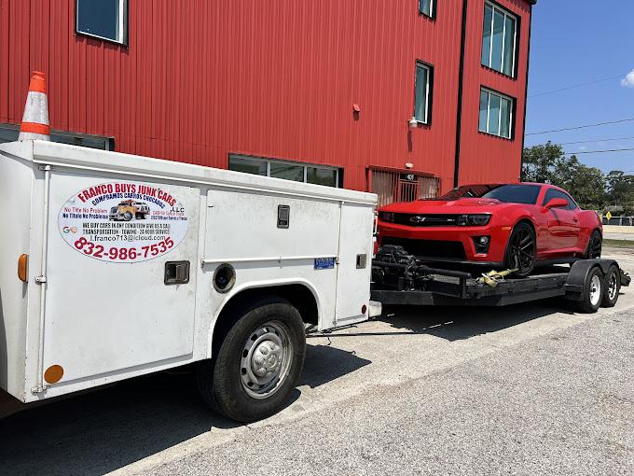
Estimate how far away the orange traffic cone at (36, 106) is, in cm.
277.4
